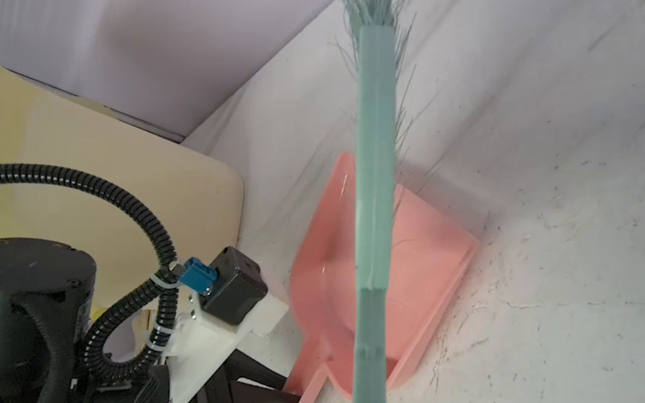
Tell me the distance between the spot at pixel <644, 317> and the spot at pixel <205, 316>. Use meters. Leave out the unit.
0.220
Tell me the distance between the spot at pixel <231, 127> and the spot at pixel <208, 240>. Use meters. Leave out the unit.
0.196
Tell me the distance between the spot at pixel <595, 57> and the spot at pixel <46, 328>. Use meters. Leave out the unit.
0.304
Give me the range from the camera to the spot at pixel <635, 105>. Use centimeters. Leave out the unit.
17.8
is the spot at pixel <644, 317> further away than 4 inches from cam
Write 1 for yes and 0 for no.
1
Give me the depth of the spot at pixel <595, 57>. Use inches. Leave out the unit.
7.9
